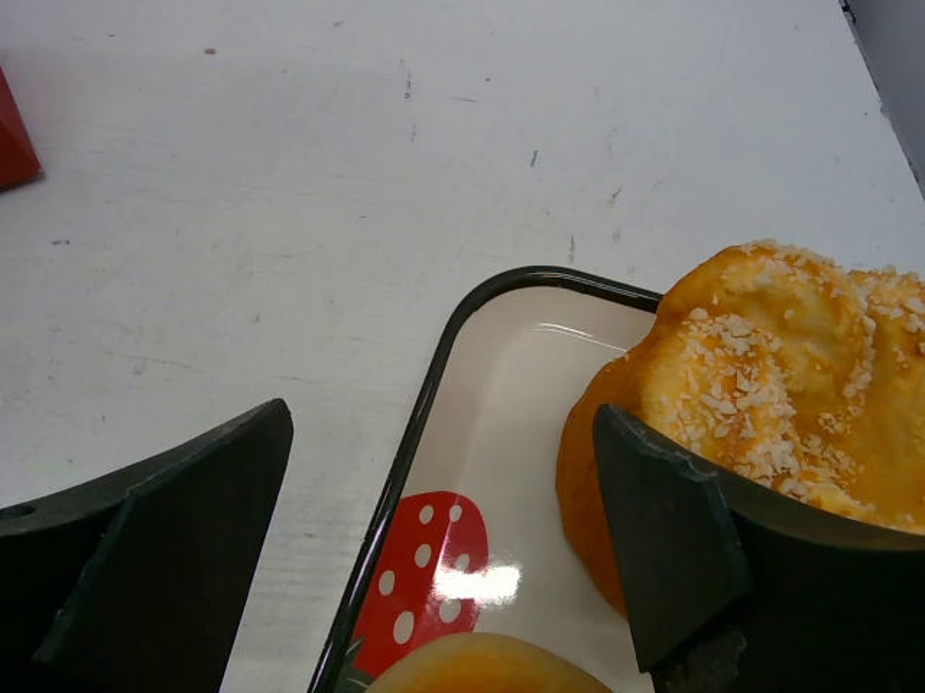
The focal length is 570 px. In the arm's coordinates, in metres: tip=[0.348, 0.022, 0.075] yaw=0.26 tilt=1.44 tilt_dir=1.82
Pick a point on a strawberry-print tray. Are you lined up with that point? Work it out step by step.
Strawberry-print tray: at (421, 435)
Going straight down, the gripper lands at: (433, 485)
Error right in the image ≈ -0.005 m
Error up in the image ≈ 0.017 m
Image right, in the arm's axes = (cos(yaw), sin(yaw)) = (cos(0.26), sin(0.26)) = (0.966, 0.257)
Image up, in the arm's axes = (-sin(yaw), cos(yaw)) = (-0.257, 0.966)
Move = error right × image right + error up × image up = -0.005 × (0.966, 0.257) + 0.017 × (-0.257, 0.966) = (-0.009, 0.015) m
New position = tip + move = (0.348, 0.022) + (-0.009, 0.015) = (0.339, 0.037) m
Length of the move = √((-0.009)² + 0.015²) = 0.017 m
Lined up (within 0.02 m)? 0.017 < 0.02, so yes
